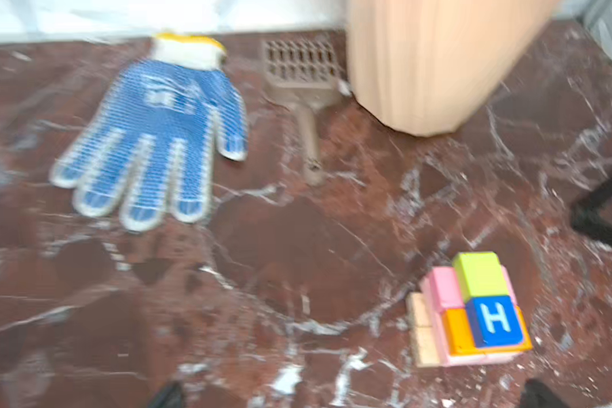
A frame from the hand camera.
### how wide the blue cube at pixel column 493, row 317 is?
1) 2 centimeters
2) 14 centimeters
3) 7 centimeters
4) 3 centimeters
4

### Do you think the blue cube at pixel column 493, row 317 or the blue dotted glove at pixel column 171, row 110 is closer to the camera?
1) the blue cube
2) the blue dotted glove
1

